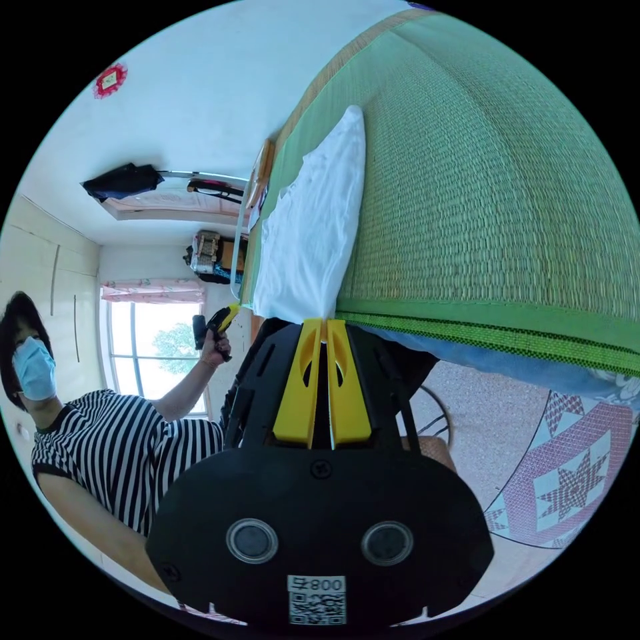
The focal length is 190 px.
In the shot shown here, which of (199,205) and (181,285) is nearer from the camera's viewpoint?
(199,205)

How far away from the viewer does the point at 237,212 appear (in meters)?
2.23

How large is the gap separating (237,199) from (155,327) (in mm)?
3241

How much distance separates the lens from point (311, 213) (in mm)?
383

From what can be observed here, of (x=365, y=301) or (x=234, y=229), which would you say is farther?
(x=234, y=229)

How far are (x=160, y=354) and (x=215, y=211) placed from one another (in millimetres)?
3114

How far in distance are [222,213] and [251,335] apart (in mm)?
2464

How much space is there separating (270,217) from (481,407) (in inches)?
50.59

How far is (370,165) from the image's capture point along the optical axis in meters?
0.24

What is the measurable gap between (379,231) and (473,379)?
0.79 m

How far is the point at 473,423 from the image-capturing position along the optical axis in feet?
2.00

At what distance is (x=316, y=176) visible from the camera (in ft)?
1.26

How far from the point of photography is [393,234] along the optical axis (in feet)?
0.68

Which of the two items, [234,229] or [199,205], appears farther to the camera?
[234,229]

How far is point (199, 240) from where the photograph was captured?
7.958 feet

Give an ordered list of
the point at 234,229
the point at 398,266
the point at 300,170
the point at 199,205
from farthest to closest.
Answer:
1. the point at 234,229
2. the point at 199,205
3. the point at 300,170
4. the point at 398,266

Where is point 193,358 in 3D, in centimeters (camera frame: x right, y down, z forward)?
(-281.9, 71.3, 343.1)

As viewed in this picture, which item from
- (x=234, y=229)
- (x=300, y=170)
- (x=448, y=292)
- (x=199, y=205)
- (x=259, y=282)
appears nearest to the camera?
(x=448, y=292)

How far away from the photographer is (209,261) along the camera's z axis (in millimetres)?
2608

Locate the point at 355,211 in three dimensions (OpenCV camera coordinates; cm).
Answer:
(4.9, -17.5, 25.6)

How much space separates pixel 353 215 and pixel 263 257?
65.2 cm

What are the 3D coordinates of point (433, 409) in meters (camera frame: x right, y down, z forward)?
(0.561, 0.434, 0.813)

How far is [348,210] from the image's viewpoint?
261mm
